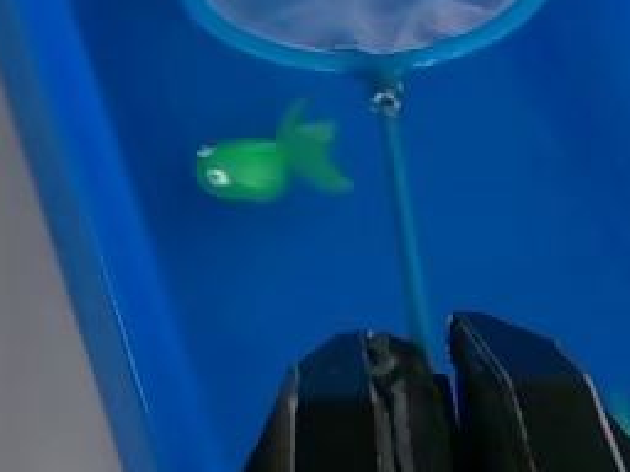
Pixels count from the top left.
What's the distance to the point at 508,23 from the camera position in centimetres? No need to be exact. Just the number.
19

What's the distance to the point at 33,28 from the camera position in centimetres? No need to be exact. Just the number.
19

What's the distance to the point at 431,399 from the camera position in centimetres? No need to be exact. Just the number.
7

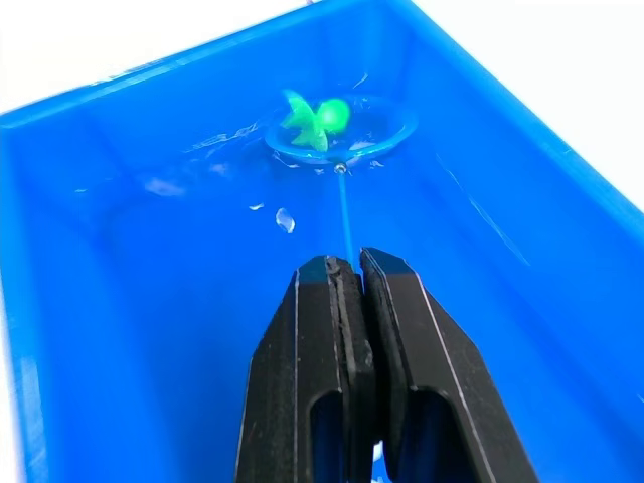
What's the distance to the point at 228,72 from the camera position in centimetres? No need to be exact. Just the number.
18

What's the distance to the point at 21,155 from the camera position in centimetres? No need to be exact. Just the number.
16

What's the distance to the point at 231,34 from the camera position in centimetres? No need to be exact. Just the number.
17

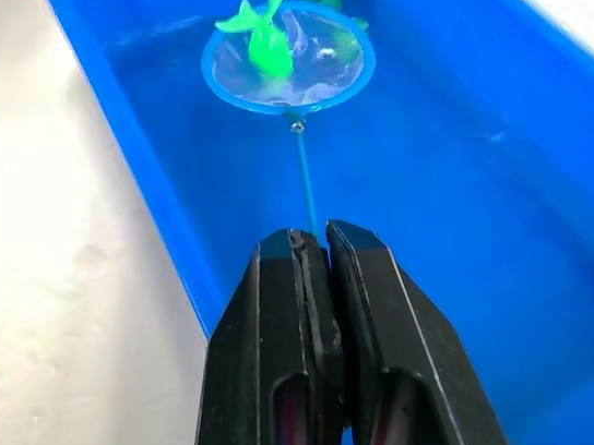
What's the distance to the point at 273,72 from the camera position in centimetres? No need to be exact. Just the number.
19

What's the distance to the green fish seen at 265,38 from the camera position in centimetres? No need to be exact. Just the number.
19

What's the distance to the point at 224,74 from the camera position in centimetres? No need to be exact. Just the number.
19

